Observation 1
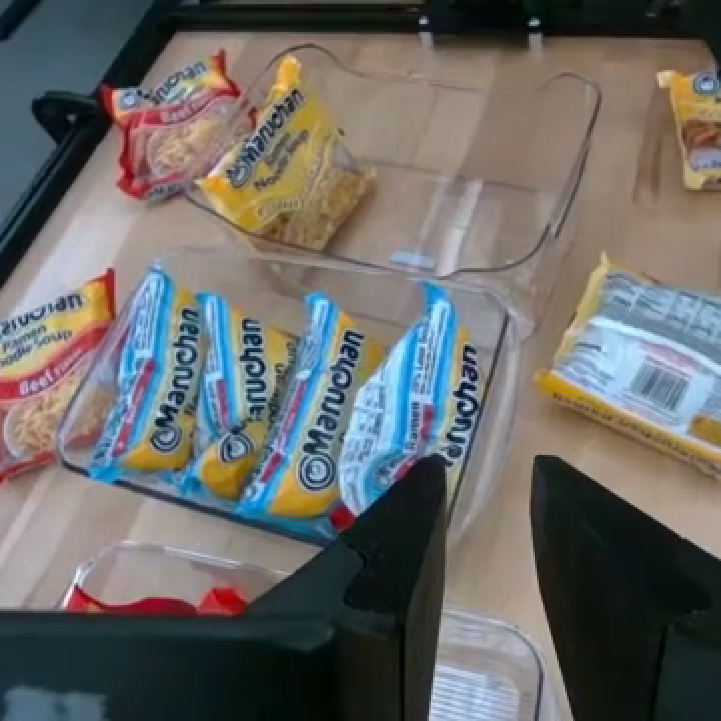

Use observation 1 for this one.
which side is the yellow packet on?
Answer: right
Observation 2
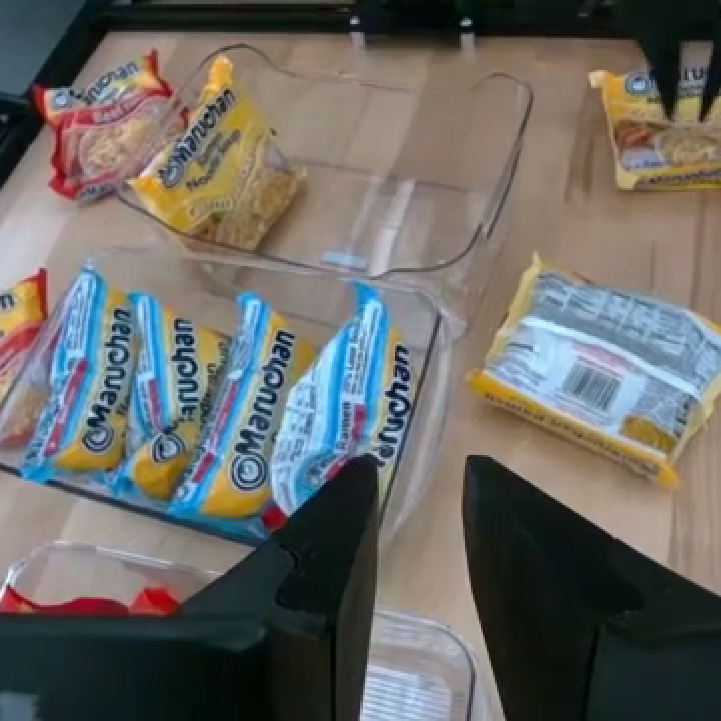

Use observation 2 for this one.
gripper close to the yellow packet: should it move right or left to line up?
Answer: right
